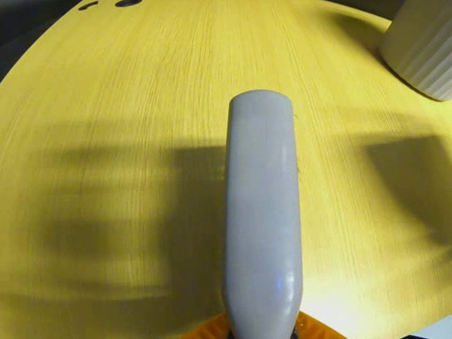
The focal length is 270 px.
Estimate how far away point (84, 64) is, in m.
0.236
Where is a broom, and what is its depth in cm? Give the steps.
Location: (262, 221)
Endpoints: (224, 288), (302, 288)
Apparent size = 302 − 224 = 78 px
Actual size ≈ 3.1 cm
Distance from the camera = focal length × actual size / apparent size = 270 × 3.1 / 78 = 10.7 cm
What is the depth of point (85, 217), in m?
0.180
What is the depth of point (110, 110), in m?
0.221
